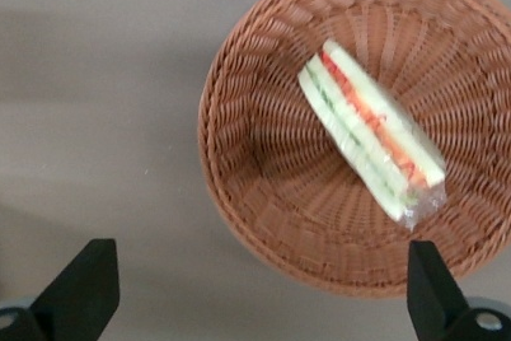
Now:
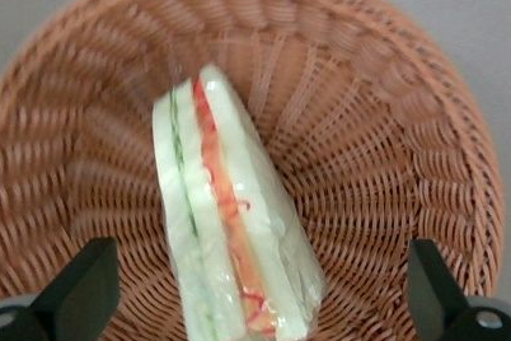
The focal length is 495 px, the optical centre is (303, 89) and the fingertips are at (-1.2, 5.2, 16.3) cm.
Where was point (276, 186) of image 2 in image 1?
[395, 103]
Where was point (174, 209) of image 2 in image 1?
[339, 133]
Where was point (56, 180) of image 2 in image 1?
[246, 145]
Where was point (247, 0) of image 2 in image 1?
out of view
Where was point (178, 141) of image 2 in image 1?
[324, 94]
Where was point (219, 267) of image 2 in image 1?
[381, 156]
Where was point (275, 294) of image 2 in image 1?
[419, 160]
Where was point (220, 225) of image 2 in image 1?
[372, 134]
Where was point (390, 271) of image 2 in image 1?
[484, 143]
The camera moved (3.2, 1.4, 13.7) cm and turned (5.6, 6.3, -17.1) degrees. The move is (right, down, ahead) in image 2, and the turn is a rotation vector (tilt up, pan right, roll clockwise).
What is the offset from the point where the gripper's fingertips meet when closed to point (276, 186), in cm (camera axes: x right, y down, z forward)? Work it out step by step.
Match in image 1: (395, 103)
Lens distortion: small
With the camera's turn undone = (395, 103) rotated by (-5.6, -6.3, 17.1) degrees = (326, 169)
Disparity in x = 326 − 276 = 50 px
Pixels from centre = 326 − 303 = 23 px
Depth = (focal length × move right − pixels from centre × move ahead) ÷ disparity = (495 × 3.2 − 23 × 13.7) ÷ 50 = (1584 − 315.1) ÷ 50 = 1268.9 ÷ 50 = 25.4 cm
Right of the camera = (x − centre x) × depth ÷ focal length = (276 − 303) × 25.4 ÷ 495 = -1.4 cm
Down from the camera = (y − centre y) × depth ÷ focal length = (186 − 89) × 25.4 ÷ 495 = 5.0 cm
Offset = (right, down, depth) − fingertips = (-1.4, 5.0, 25.4) − (-1.2, 5.2, 16.3) = (-0.2, -0.2, 9.1) cm
Between the fingers? no
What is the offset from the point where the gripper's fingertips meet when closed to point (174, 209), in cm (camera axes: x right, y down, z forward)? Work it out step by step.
Match in image 1: (339, 133)
Lens distortion: small
With the camera's turn undone = (339, 133) rotated by (-5.6, -6.3, 17.1) degrees = (263, 182)
Disparity in x = 263 − 174 = 89 px
Pixels from centre = 263 − 303 = -40 px
Depth = (focal length × move right − pixels from centre × move ahead) ÷ disparity = (495 × 3.2 − (-40) × 13.7) ÷ 89 = (1584 − (-548)) ÷ 89 = 2132 ÷ 89 = 24.0 cm
Right of the camera = (x − centre x) × depth ÷ focal length = (174 − 303) × 24.0 ÷ 495 = -6.3 cm
Down from the camera = (y − centre y) × depth ÷ focal length = (209 − 89) × 24.0 ÷ 495 = 5.8 cm
Offset = (right, down, depth) − fingertips = (-6.3, 5.8, 24.0) − (-1.2, 5.2, 16.3) = (-5.1, 0.6, 7.7) cm
Between the fingers? no
